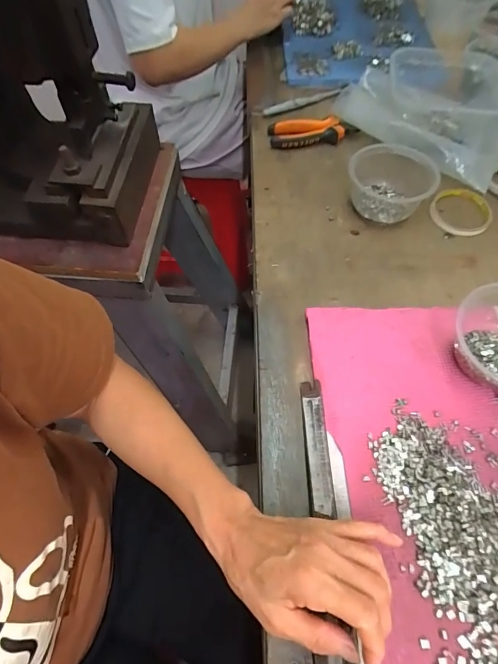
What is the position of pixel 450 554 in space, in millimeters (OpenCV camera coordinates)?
(169, 186, 324)

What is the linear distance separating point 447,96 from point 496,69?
10.4cm

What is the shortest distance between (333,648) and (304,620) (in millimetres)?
25

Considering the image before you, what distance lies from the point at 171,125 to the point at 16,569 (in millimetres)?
855

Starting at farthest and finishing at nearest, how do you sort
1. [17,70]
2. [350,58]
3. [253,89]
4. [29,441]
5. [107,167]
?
[350,58] → [253,89] → [107,167] → [17,70] → [29,441]

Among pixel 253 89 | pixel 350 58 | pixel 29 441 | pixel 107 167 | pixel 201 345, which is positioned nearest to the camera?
pixel 29 441

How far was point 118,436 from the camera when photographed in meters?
0.354

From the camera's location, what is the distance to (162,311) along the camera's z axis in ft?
2.079

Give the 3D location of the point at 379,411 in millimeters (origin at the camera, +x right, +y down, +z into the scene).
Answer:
(133, 81, 394)

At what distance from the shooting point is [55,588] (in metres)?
0.307

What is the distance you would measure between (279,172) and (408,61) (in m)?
0.314

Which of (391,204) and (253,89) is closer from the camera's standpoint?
(391,204)

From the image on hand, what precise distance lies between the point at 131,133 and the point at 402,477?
1.909 ft

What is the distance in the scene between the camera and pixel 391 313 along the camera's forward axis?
1.498 ft

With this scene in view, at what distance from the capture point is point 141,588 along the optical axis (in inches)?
19.03

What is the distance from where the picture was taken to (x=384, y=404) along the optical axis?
0.398 metres

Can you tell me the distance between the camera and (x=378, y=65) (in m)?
0.724

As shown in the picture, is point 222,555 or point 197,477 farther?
point 197,477

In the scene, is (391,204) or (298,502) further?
(391,204)

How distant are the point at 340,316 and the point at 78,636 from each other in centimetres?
41.8

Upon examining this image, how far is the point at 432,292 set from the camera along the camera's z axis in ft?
1.607

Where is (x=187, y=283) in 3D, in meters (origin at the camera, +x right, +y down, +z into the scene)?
(-0.215, -0.170, 1.346)

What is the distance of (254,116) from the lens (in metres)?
0.660
